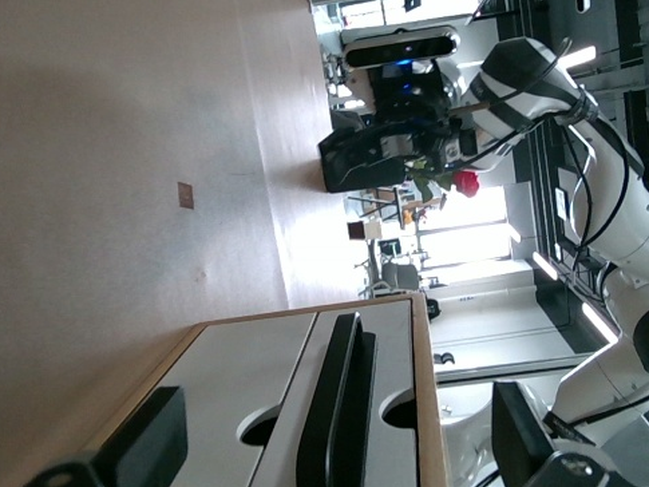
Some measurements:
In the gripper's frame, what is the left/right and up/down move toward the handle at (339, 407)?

The gripper should go 0.7 centimeters to the left and 4.4 centimeters down.

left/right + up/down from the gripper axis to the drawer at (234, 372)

In the gripper frame, pointing the fingers straight at the drawer at (234, 372) calls for a shift of 8.7 centimeters to the left and 7.5 centimeters down.

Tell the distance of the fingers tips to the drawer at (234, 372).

21.9 centimeters, roughly.

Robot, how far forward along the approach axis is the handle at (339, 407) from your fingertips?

7.9 centimeters.

